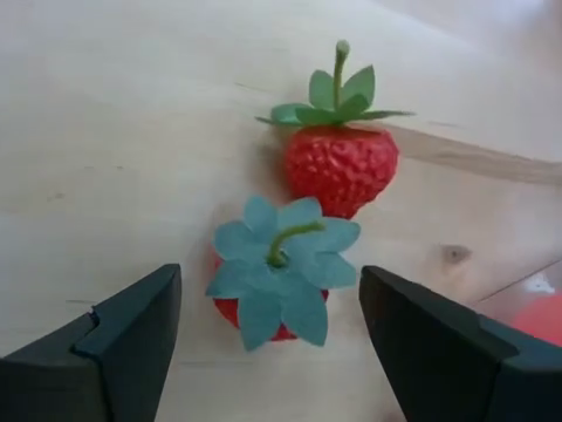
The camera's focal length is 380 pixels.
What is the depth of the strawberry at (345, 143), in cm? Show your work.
Actual size ≈ 3.3 cm
Edges: (308, 104), (385, 185)
Size in the image = √((385 − 308)² + (185 − 104)²) = 112 px
Depth = focal length × actual size ÷ size in the image = 380 × 3.3 ÷ 112 = 11.2 cm
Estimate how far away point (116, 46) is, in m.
0.103
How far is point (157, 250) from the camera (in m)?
0.109
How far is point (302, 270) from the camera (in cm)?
10.4
